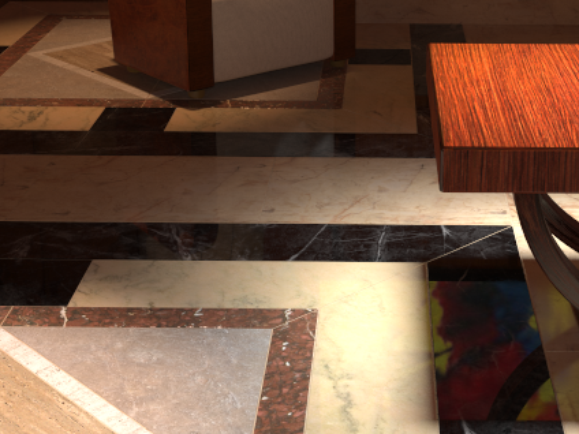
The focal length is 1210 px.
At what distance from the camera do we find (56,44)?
16.0 ft

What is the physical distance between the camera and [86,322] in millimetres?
2677

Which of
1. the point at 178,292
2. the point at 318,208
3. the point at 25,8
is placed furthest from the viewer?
the point at 25,8

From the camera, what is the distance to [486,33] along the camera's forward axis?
4.97m

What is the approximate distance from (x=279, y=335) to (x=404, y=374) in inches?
12.0

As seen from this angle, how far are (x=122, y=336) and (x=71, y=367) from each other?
149 millimetres

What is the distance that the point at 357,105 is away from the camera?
407 centimetres

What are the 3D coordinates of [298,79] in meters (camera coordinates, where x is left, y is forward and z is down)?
(-0.03, 4.37, -0.50)

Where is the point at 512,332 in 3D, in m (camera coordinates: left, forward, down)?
(-0.47, 2.58, 0.24)

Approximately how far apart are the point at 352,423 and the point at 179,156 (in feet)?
5.03

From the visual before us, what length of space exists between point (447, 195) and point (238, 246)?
2.08 feet

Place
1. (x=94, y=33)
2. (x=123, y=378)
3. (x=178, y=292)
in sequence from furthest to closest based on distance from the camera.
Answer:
(x=94, y=33)
(x=178, y=292)
(x=123, y=378)

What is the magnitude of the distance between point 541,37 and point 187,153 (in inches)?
75.0

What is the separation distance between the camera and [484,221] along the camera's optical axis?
3.13m

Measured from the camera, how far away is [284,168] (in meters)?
3.52

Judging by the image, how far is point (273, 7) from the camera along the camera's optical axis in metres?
4.19

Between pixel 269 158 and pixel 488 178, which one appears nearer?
pixel 488 178

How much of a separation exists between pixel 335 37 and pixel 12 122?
1197mm

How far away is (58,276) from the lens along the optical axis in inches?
114

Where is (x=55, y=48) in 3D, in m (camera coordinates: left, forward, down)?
(0.92, 4.82, -0.67)

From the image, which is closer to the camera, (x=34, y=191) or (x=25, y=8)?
(x=34, y=191)

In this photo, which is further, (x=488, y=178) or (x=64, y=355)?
(x=64, y=355)

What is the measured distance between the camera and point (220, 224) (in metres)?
3.16
